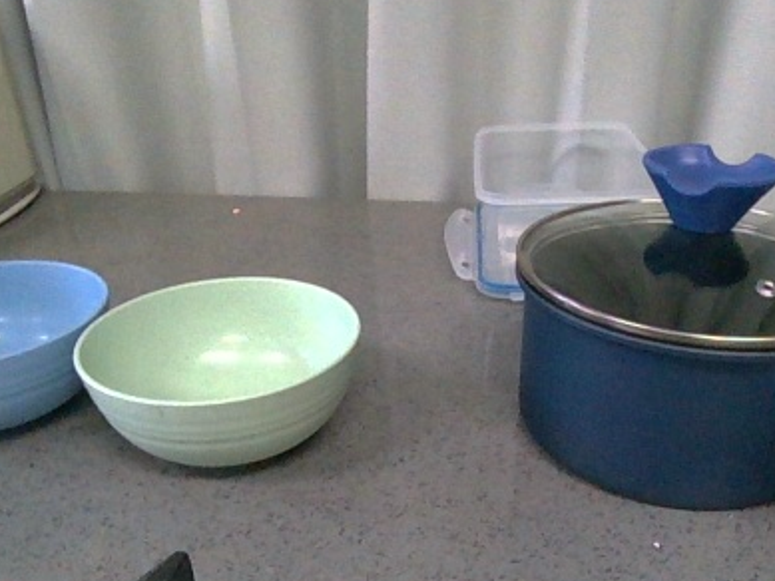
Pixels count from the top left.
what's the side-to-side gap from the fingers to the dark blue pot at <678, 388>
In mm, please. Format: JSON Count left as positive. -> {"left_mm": -87}
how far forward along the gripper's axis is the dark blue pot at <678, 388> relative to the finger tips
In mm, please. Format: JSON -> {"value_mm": 205}
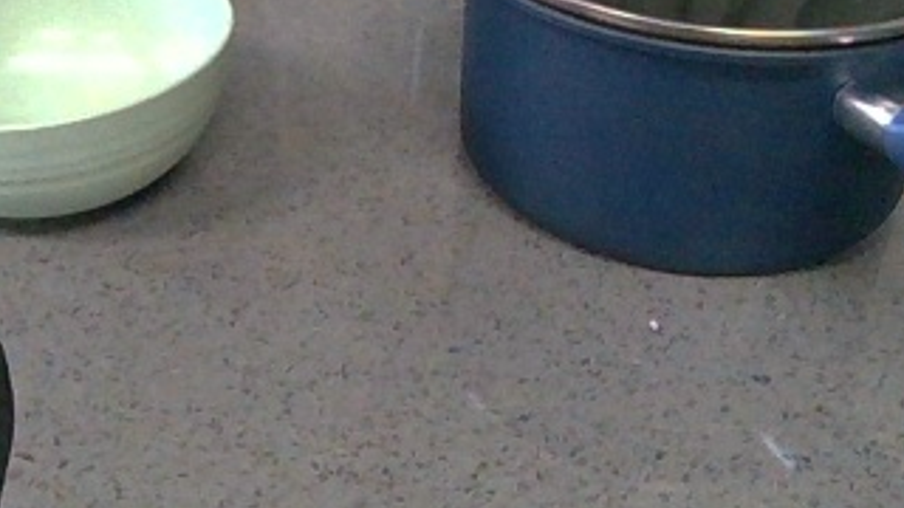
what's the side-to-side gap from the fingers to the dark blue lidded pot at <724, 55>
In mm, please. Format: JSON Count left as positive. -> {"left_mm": -90}
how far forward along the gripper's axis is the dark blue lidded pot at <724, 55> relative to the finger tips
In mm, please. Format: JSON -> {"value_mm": 198}
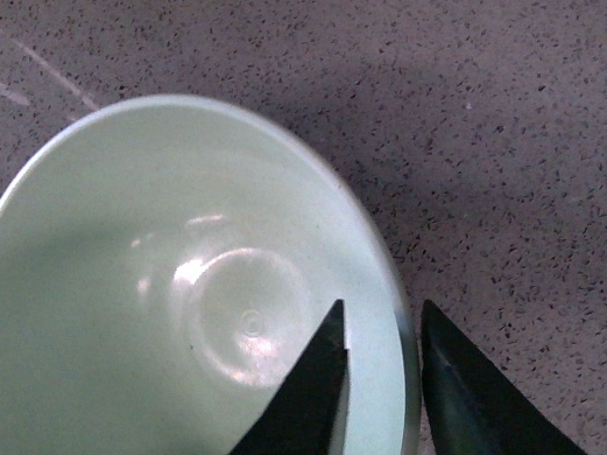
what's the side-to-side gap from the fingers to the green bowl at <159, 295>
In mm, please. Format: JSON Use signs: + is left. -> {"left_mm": 70}
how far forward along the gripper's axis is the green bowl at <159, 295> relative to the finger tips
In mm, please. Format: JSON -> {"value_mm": 51}
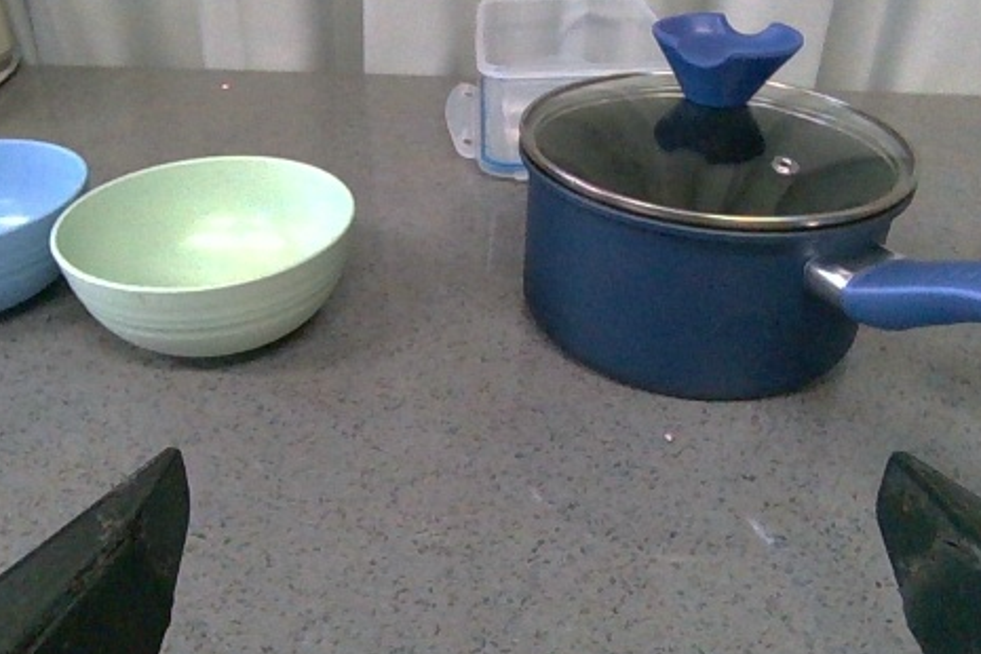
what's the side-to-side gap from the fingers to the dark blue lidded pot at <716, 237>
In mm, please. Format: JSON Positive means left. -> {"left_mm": -89}
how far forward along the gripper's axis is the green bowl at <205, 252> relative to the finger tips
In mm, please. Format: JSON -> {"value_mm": 309}
